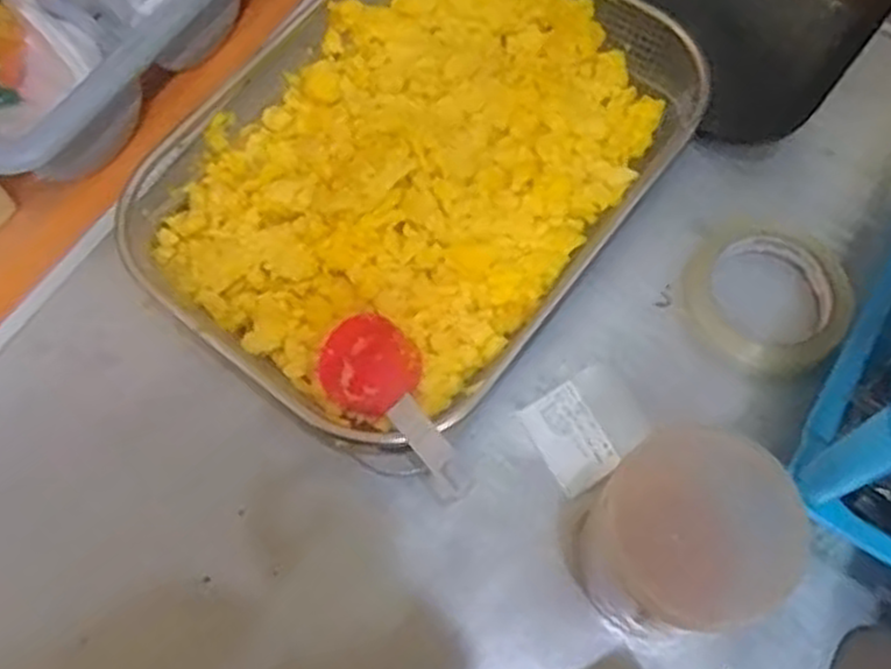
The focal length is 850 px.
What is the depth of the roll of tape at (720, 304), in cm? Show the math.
Edges: (679, 300), (853, 300)
Actual size ~ 11.2 cm
Size in the image = 853 - 679 = 174 px
Distance = focal length * actual size / size in the image = 850 * 11.2 / 174 = 54.7 cm
